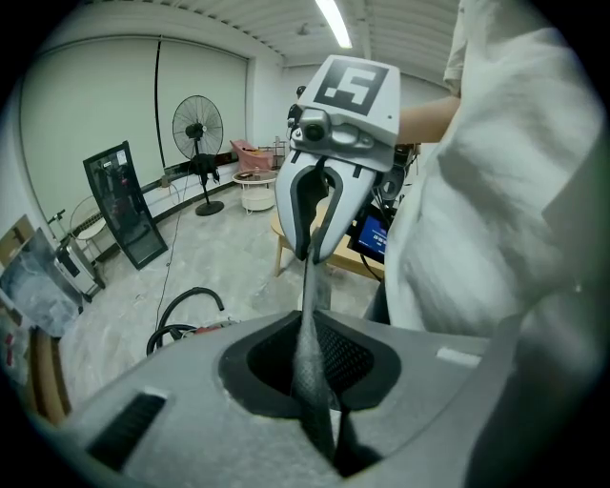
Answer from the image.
1. in the picture how much farther away the point at 268,144 is than the standing fan at pixel 196,129
Use a full sentence.
The additional distance from the camera to the point at 268,144, beyond the standing fan at pixel 196,129, is 1.78 metres.
2. The point at 374,172 and the point at 200,193: which one is nearer to the camera? Use a full sentence.
Looking at the point at 374,172 and the point at 200,193, what sits nearer the lens is the point at 374,172.
3. Compared to the point at 259,214, how much farther from the lens is the point at 226,186? Use a full sentence.
With the point at 259,214 set to zero depth, the point at 226,186 sits at 0.67 metres.
4. Distance from camera to the point at 326,233: does it exceed 0.07 metres? Write 1 for yes and 0 for no.
1
